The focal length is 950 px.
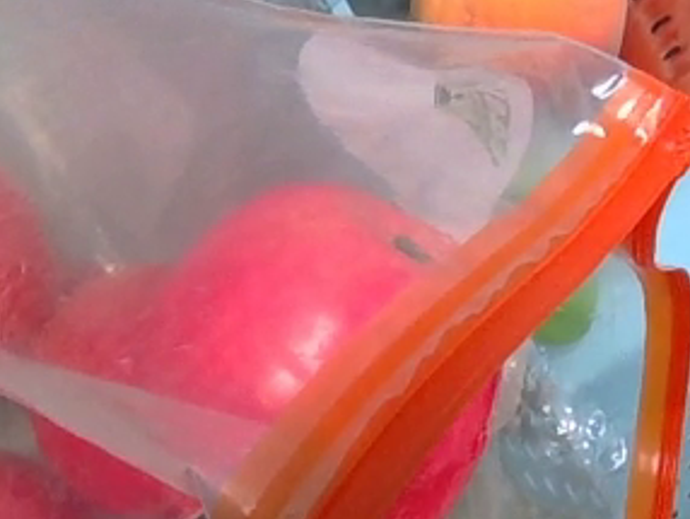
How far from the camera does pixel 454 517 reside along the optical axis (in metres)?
0.353

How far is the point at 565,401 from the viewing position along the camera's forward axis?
358 mm

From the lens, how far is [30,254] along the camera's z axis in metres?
0.244

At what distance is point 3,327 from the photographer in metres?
0.235

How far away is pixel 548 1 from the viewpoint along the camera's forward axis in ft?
1.009

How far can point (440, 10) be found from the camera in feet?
1.055

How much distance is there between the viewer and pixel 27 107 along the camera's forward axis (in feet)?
0.929

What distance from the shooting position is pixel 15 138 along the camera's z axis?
27.5 centimetres

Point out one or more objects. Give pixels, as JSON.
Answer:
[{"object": "clear zip-top bag", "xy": [49, 124]}]
